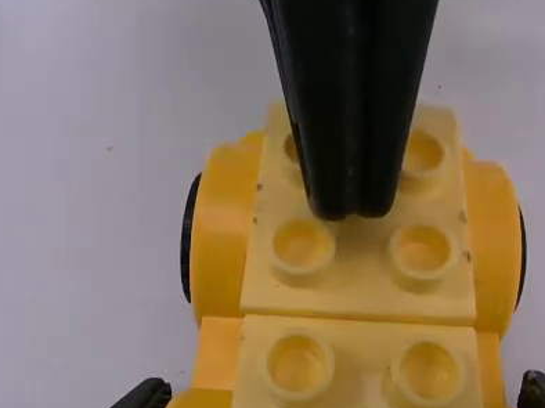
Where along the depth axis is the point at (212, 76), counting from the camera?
15.0 cm.
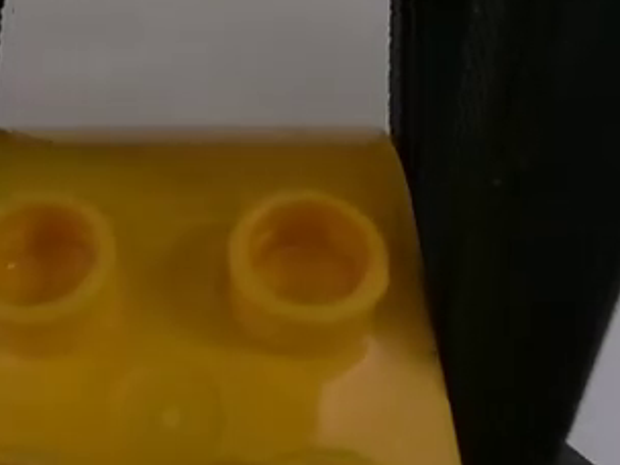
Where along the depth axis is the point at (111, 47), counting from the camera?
14.1 cm.
